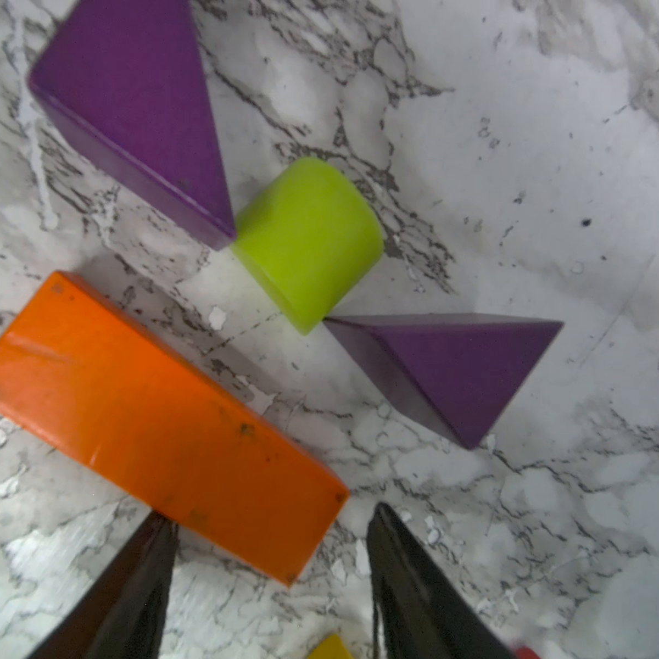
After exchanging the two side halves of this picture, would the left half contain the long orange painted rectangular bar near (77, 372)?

no

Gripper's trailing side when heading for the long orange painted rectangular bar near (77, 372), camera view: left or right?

right

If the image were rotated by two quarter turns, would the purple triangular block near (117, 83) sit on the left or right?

right

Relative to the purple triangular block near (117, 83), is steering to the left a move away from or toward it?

toward

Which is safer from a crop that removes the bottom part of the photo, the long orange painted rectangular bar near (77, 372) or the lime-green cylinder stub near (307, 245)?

the lime-green cylinder stub

